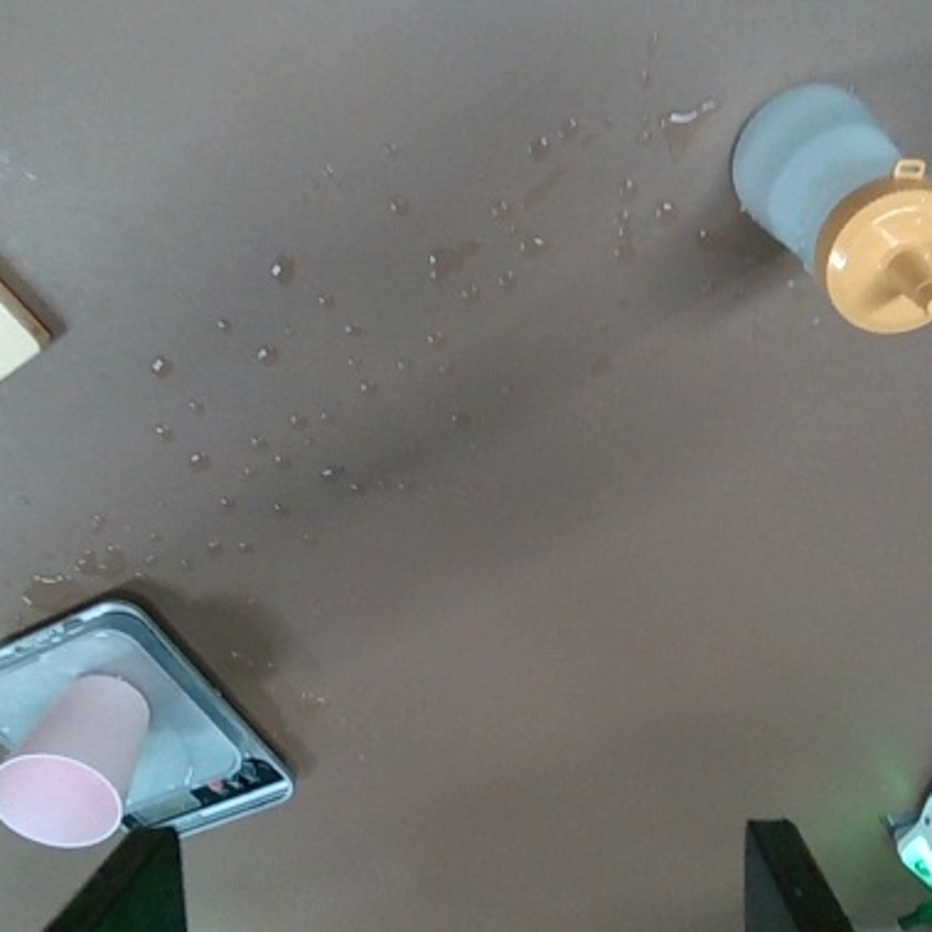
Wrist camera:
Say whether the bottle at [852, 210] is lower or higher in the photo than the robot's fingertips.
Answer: higher
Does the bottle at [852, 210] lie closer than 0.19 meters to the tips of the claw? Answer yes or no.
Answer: no
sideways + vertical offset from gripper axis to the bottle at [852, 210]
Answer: right 0.127 meters, up 0.137 meters
